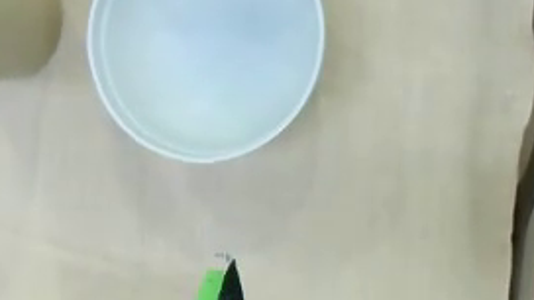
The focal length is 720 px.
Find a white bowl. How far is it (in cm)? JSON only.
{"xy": [209, 36], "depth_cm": 35.7}
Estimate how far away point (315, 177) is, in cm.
37.6
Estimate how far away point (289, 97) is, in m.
0.36
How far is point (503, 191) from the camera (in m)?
0.35
